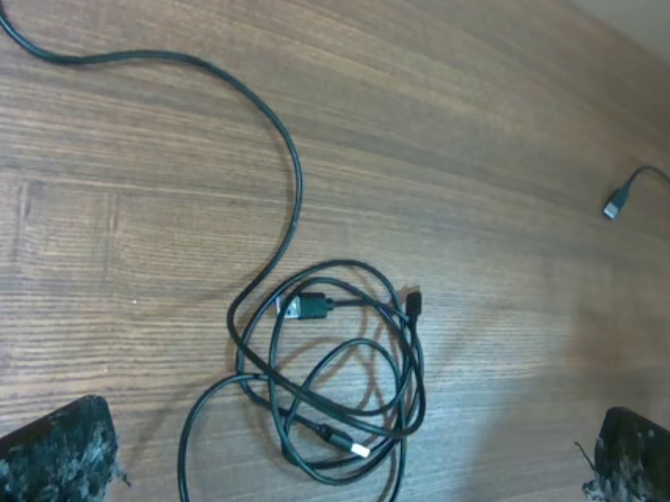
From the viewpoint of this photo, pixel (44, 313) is 22.5 cm away.
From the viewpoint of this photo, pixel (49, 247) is 23.1 cm away.
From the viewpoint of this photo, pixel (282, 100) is 30.9 cm away.
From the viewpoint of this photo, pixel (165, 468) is 23.9 cm away.
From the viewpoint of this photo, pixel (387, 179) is 34.3 cm away.
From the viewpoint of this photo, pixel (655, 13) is 53.9 cm away.
